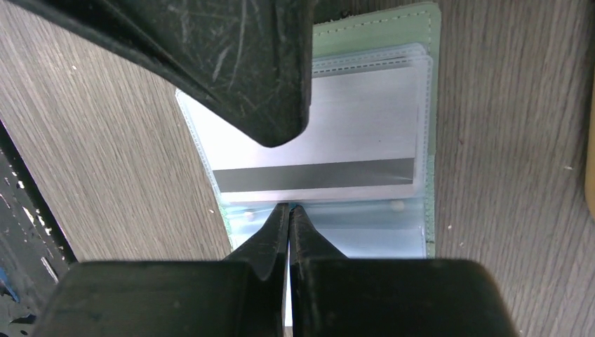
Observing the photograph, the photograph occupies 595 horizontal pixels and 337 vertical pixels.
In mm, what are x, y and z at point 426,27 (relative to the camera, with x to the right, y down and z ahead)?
(47, -51, 106)

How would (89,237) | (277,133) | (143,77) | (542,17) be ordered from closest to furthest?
(277,133), (542,17), (143,77), (89,237)

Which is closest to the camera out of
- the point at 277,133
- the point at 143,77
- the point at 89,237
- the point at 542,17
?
the point at 277,133

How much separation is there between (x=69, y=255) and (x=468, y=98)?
24.7cm

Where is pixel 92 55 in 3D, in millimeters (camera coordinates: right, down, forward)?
(-90, -52, 135)

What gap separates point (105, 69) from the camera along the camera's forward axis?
13.7cm

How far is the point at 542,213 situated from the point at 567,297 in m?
0.054

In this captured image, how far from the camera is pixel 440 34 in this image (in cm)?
10.8

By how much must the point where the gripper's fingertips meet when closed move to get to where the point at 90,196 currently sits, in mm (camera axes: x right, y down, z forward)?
(-114, -4, 24)

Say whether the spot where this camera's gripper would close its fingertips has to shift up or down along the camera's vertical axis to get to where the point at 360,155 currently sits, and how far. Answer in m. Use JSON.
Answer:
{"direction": "up", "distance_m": 0.025}

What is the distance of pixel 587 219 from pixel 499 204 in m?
0.036

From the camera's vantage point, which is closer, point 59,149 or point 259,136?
point 259,136

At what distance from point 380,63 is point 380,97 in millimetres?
12

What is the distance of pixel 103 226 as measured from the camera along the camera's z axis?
0.182 meters

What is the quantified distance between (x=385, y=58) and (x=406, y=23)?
0.013m

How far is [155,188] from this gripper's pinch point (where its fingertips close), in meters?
0.073

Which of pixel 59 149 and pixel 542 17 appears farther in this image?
pixel 59 149

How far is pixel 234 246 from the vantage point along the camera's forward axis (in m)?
0.168

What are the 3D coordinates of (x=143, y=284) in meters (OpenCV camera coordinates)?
(-0.016, 0.012, 0.033)

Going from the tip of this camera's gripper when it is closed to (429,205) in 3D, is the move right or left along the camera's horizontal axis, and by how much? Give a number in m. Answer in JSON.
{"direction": "right", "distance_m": 0.064}

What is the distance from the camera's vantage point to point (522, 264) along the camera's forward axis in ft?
0.475

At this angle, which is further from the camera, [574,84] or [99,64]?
[99,64]

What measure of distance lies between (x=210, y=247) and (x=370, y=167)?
0.104 meters

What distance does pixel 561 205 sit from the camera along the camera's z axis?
0.129 m

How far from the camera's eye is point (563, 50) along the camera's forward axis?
104mm

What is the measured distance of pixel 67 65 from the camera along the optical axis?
139 mm

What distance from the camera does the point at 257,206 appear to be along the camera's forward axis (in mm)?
144
